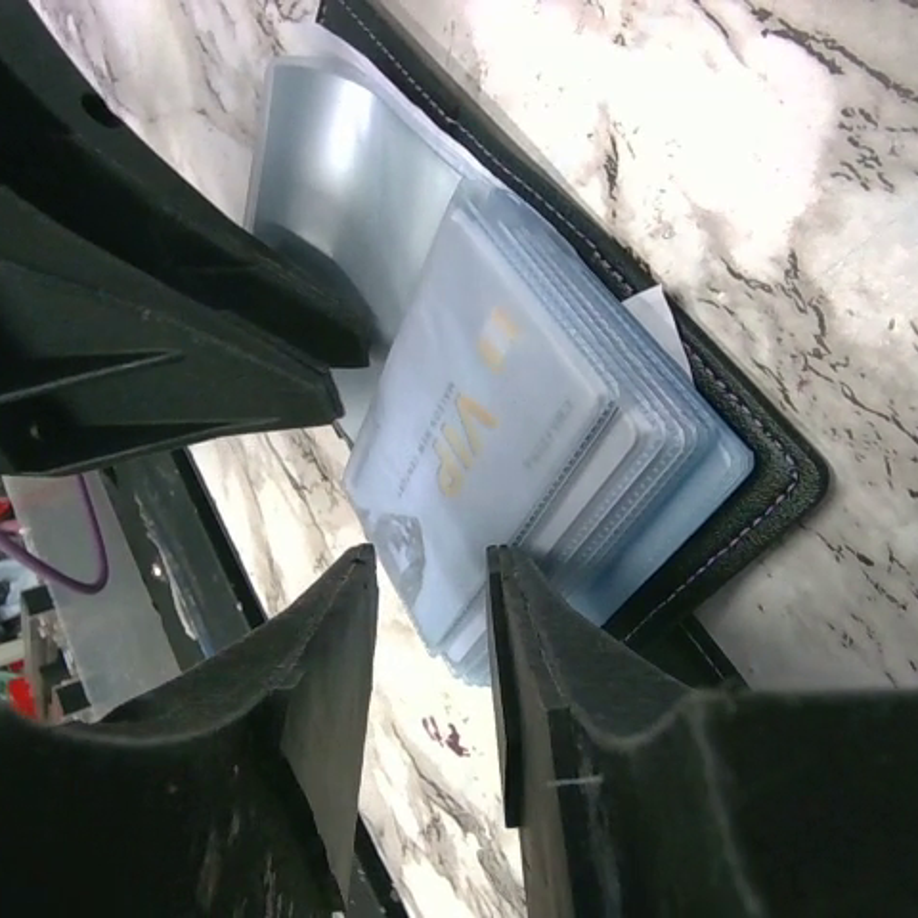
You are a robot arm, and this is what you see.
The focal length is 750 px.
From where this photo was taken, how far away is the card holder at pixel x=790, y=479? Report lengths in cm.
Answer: About 11.6 centimeters
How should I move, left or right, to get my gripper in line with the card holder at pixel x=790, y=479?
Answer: Right
